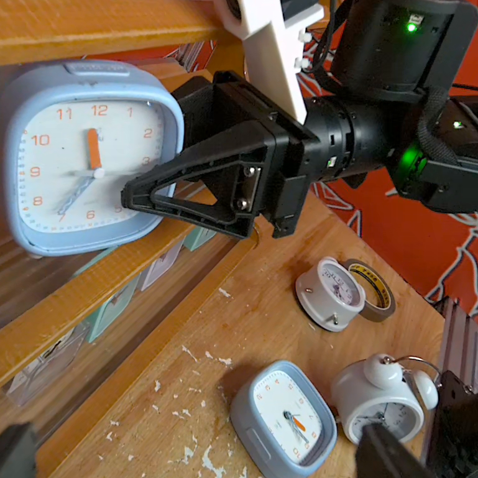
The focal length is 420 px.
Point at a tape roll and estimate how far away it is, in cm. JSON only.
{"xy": [380, 304], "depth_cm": 66.4}
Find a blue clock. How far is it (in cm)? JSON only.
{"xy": [86, 117], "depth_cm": 20.5}
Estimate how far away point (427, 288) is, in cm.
83.6
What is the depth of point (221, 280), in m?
0.502
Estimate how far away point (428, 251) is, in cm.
81.8
